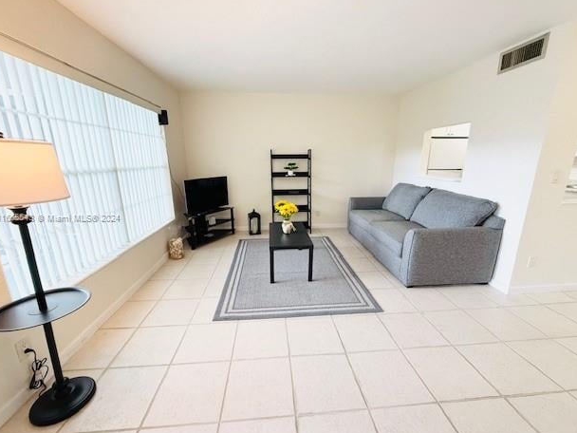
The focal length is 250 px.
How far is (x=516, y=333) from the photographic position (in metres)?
1.91

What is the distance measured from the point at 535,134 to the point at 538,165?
28 centimetres

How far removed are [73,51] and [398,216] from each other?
402 centimetres

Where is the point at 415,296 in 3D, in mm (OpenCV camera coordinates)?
(1260, 795, 2439)

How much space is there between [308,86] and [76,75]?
9.60ft

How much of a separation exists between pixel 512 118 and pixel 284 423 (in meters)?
3.18

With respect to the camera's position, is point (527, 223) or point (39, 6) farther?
point (527, 223)

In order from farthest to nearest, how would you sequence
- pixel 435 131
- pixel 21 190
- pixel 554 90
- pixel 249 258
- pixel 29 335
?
pixel 435 131, pixel 249 258, pixel 554 90, pixel 29 335, pixel 21 190

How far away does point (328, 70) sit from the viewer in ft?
10.2

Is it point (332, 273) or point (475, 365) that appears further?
point (332, 273)

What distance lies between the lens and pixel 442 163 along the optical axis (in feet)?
13.8

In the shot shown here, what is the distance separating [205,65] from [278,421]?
3.43 m

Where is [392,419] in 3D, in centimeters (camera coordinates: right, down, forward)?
(55, 106, 129)

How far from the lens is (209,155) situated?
14.6 ft

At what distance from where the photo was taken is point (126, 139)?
2.64 meters

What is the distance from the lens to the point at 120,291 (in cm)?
235

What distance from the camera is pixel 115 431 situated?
49.2 inches

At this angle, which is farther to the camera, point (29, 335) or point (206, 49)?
point (206, 49)

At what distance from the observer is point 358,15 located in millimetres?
1864

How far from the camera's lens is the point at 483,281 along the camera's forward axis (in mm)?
2624

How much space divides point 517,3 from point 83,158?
3374mm

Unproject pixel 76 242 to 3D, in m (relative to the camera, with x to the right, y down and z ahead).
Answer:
(-1.59, 0.20, 1.88)

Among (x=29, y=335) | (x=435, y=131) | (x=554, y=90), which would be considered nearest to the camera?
(x=29, y=335)
